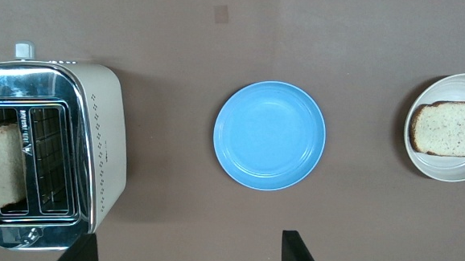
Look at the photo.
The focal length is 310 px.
[INFO] Image-frame vertical shift to point the gripper at the toaster near 100,142: up
[INFO] required lateral move for the toaster near 100,142: left
[INFO] sensor-to-toaster near 100,142 distance: 0.43 meters
